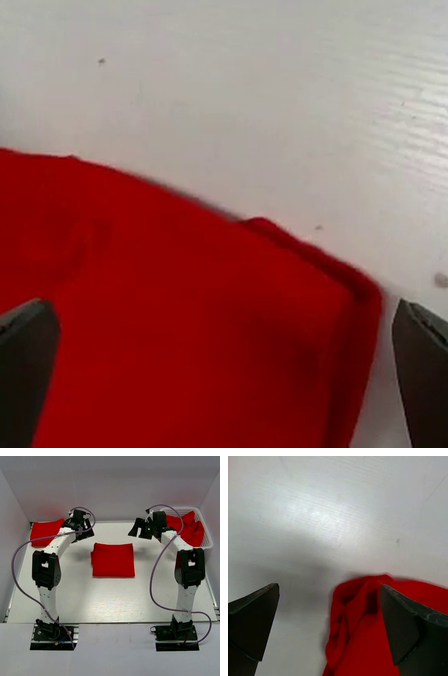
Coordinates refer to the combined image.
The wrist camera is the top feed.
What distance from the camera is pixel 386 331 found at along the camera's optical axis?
248 millimetres

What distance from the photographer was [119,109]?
0.33m

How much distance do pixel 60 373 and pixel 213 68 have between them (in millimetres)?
171

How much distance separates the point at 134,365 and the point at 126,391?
14 millimetres

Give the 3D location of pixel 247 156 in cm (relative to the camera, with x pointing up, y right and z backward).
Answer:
(3.0, 1.1, -28.5)

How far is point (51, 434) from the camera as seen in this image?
32.7cm

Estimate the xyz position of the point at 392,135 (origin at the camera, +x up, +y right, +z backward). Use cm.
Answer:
(3.5, 6.7, -24.8)

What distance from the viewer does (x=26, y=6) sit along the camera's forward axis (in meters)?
0.37

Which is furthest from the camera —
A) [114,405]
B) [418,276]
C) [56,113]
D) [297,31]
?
[56,113]

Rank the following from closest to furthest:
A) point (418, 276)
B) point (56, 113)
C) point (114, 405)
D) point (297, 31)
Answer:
point (418, 276) → point (297, 31) → point (114, 405) → point (56, 113)

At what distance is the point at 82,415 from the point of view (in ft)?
1.04

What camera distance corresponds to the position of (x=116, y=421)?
30.8 centimetres

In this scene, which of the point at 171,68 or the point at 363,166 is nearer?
the point at 363,166

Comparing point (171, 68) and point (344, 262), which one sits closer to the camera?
point (344, 262)

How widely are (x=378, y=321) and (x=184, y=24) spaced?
168 mm

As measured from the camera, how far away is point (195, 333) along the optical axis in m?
0.28

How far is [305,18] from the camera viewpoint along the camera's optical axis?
269 mm

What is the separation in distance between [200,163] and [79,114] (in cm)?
8.6

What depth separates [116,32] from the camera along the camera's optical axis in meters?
0.33

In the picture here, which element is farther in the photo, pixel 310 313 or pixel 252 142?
pixel 252 142

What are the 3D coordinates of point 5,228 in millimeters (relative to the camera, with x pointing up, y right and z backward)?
(-3, -114, -334)

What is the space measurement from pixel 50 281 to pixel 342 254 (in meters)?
0.16
